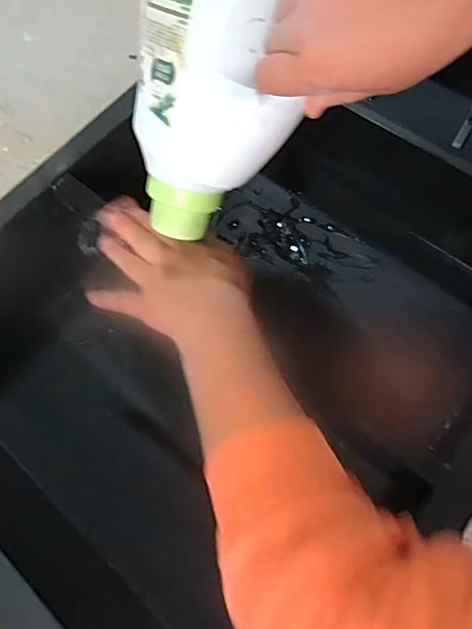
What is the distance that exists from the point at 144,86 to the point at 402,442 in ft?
1.42

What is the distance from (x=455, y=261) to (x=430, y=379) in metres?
0.15

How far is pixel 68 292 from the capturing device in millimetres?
620

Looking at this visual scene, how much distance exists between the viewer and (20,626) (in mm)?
405

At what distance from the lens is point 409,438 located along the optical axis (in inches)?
22.03

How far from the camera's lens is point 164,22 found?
33.0 cm

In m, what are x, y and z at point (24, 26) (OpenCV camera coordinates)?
(-0.360, -0.504, 0.869)

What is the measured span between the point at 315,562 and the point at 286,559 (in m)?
0.01

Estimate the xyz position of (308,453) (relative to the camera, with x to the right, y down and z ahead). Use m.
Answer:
(0.047, 0.081, 0.324)

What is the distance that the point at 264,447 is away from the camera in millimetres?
323

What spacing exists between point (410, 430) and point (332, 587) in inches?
13.05

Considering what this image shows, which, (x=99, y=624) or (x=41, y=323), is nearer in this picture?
(x=99, y=624)

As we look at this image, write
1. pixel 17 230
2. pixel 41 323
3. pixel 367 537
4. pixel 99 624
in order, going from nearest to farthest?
pixel 367 537
pixel 99 624
pixel 17 230
pixel 41 323

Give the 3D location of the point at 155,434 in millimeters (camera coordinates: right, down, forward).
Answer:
(-83, 125, 604)

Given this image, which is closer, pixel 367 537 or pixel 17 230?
pixel 367 537

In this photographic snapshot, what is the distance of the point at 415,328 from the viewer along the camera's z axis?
1.948 ft

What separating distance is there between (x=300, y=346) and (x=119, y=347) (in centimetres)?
22.2

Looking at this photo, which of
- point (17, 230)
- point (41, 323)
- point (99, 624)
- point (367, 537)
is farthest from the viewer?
point (41, 323)

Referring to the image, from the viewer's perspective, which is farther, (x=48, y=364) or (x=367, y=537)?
(x=48, y=364)

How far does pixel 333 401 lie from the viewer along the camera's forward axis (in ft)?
1.96

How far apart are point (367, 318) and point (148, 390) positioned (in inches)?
10.74

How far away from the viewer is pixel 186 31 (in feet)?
1.04

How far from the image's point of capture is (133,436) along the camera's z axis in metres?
0.60
